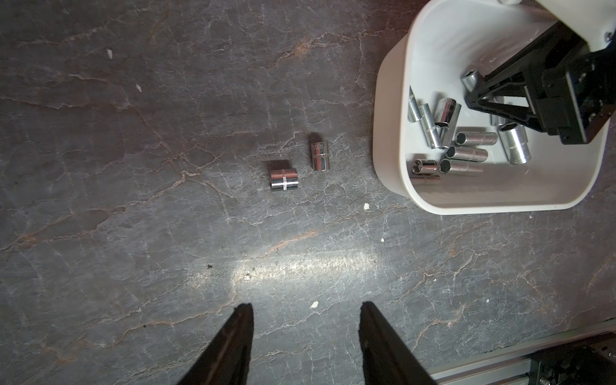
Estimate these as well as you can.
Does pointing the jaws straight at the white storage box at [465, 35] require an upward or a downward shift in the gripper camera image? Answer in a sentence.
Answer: In my own camera frame, to point at the white storage box I have to go up.
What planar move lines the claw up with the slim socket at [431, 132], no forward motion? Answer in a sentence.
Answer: Aiming the tool tip at the slim socket at [431, 132] without moving forward requires 13.9cm right and 3.3cm up.
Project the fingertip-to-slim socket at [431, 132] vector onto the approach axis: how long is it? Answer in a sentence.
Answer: The forward distance from the fingertips along the approach axis to the slim socket at [431, 132] is 18.0cm.
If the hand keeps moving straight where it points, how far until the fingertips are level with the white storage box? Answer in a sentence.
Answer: Moving straight along its axis, the tool tip reaches the level of the white storage box after 19.0cm.
